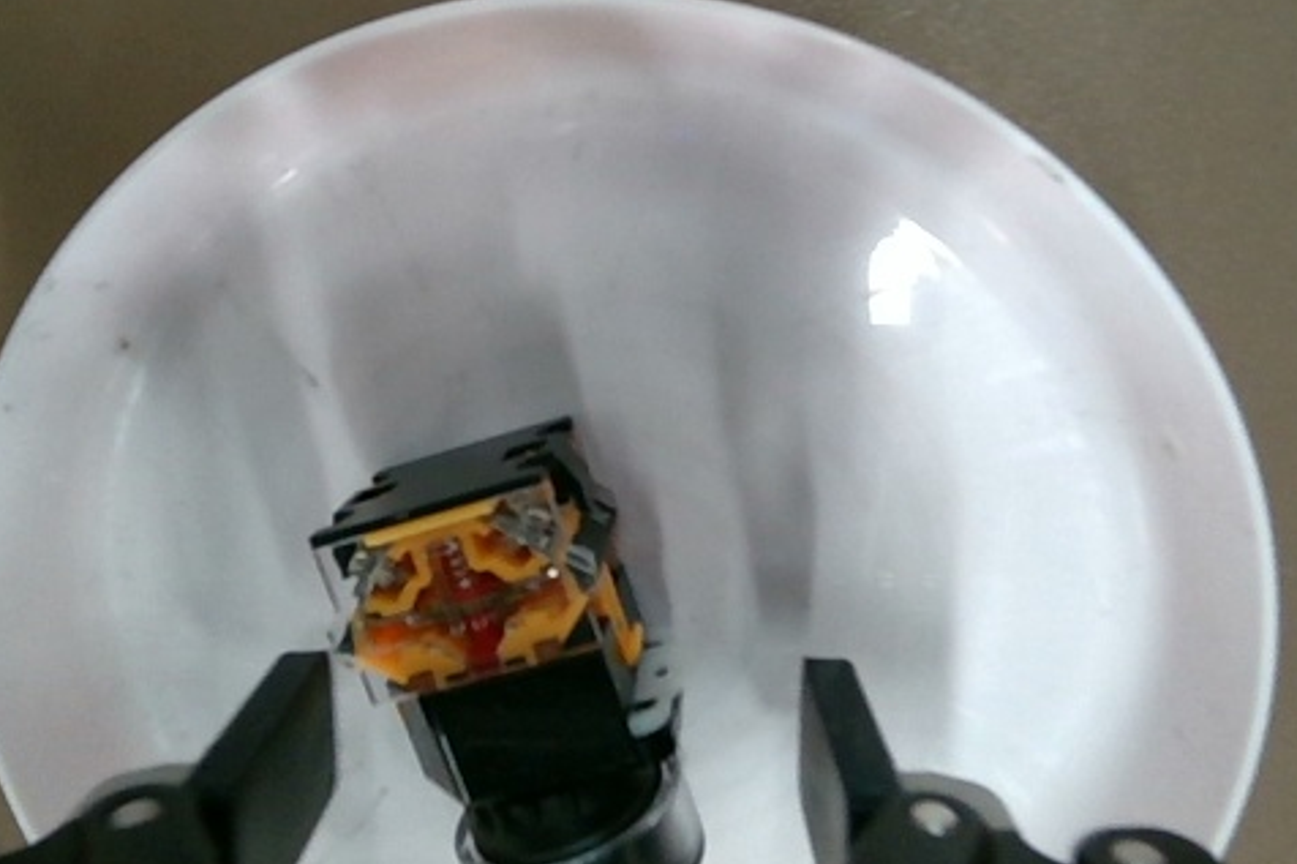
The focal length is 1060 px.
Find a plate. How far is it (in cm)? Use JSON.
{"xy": [905, 412], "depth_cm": 15.3}
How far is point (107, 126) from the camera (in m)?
0.15
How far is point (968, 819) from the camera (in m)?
0.11
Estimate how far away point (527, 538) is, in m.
0.14
